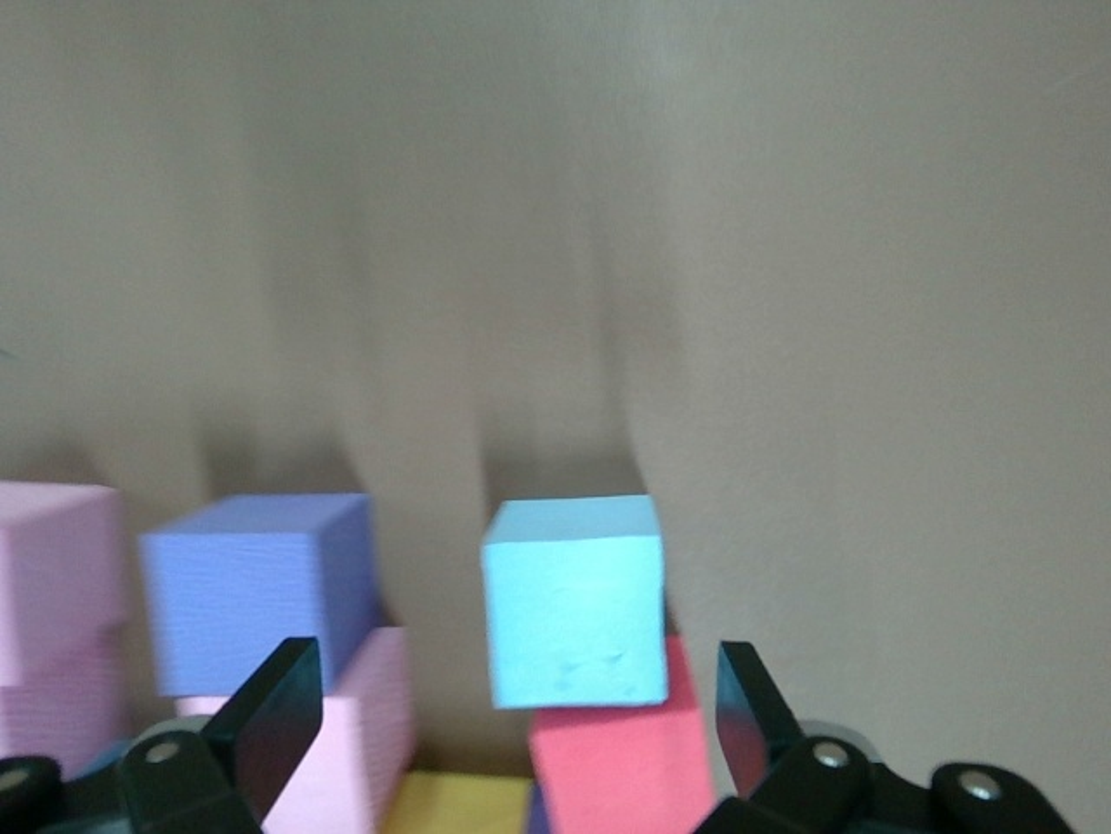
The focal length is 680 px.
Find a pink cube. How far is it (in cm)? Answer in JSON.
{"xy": [59, 529], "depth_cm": 26.6}
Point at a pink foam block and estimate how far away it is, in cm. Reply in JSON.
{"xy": [618, 768], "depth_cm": 23.2}
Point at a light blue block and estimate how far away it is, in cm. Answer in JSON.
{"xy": [573, 565], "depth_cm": 22.7}
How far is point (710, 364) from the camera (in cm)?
27.4
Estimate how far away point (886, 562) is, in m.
0.281
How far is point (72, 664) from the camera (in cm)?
28.2
